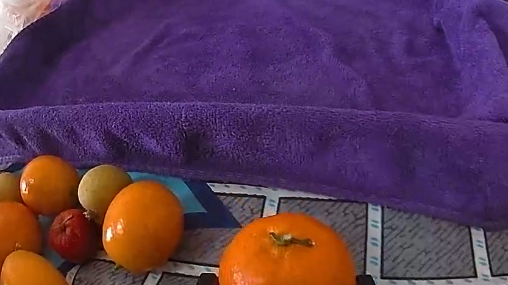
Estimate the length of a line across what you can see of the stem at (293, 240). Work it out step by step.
Physical span ≈ 1.2 cm
Opposite edges: (272, 238), (314, 243)
Apparent span = √((314 − 272)² + (243 − 238)²) = 42 px
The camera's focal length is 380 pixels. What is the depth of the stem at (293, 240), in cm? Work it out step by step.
Depth = focal length × physical span ÷ apparent span = 380 × 1.2 ÷ 42 = 10.9 cm
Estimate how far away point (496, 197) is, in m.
0.13
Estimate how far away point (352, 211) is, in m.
0.15
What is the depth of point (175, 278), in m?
0.14
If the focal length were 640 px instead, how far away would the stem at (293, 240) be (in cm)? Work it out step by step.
Depth = focal length × physical span ÷ apparent span = 640 × 1.2 ÷ 42 = 18.3 cm
